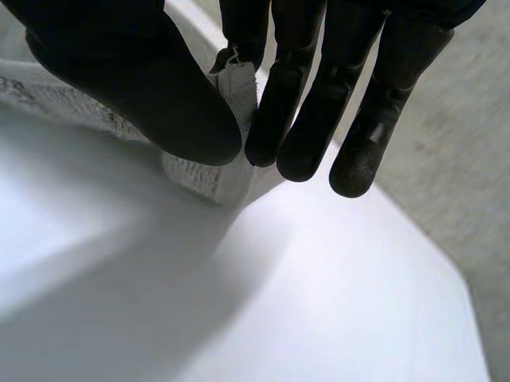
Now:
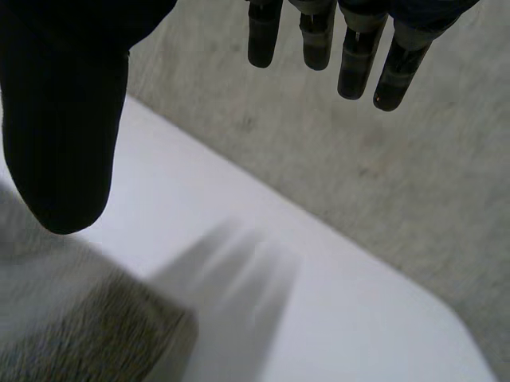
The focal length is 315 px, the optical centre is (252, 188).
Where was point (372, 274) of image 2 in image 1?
[403, 229]
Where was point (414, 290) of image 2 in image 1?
[435, 250]
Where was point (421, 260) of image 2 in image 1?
[448, 230]
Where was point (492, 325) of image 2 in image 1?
[492, 294]
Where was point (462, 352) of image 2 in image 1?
[458, 297]
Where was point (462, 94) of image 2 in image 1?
out of view
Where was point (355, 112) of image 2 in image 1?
[426, 95]
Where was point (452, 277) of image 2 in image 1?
[470, 249]
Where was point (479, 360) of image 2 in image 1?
[469, 307]
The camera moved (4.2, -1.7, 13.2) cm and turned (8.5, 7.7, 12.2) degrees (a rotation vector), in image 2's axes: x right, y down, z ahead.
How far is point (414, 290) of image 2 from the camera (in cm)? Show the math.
Same point in image 1: (435, 250)
Lens distortion: small
Corrected for the turn = (435, 250) rotated by (-8.5, -7.7, -12.2) degrees = (400, 259)
Disparity in y = 259 − 290 = -31 px
Pixels from centre = 259 − 188 = 71 px
Depth = (focal length × move down − pixels from centre × move ahead) ÷ disparity = (315 × (-1.7) − 71 × 13.2) ÷ (-31) = (-535.5 − 937.2) ÷ (-31) = -1472.7 ÷ (-31) = 47.5 cm
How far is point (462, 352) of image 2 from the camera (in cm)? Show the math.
Same point in image 1: (458, 297)
Lens distortion: small
Corrected for the turn = (458, 297) rotated by (-8.5, -7.7, -12.2) degrees = (433, 299)
Disparity in y = 299 − 352 = -53 px
Pixels from centre = 299 − 188 = 111 px
Depth = (focal length × move down − pixels from centre × move ahead) ÷ disparity = (315 × (-1.7) − 111 × 13.2) ÷ (-53) = (-535.5 − 1465.2) ÷ (-53) = -2000.7 ÷ (-53) = 37.7 cm
